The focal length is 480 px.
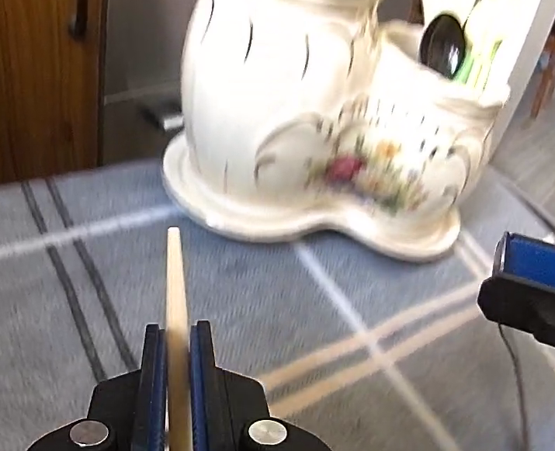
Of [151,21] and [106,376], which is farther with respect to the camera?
[151,21]

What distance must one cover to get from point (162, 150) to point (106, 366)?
439 mm

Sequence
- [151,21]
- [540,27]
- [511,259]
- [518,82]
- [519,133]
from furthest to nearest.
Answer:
[519,133], [518,82], [540,27], [151,21], [511,259]

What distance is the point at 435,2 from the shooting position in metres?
0.250

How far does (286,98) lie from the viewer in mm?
194

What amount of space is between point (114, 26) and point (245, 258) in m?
0.311

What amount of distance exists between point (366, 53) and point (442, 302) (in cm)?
15.2

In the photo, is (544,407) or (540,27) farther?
(540,27)

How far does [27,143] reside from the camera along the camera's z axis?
0.443m

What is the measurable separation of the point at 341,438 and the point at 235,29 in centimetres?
18.0

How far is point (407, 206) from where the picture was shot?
245 millimetres

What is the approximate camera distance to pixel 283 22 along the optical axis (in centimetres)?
17.7

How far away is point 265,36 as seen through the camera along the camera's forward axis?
18.0 cm

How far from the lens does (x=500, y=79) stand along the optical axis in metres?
0.233

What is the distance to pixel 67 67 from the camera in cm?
42.0

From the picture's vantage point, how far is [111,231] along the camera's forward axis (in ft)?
0.806

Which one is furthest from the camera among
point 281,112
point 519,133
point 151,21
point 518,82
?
point 519,133

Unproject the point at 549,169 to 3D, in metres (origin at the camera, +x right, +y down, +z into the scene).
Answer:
(1.121, -0.217, 1.709)

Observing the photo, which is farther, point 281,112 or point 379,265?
point 379,265

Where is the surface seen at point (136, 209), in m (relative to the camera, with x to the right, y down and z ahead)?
(-0.080, -0.009, 0.262)

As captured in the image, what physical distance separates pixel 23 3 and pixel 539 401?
1.604 ft

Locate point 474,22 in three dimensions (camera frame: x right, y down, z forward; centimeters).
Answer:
(12.0, -11.5, 24.5)
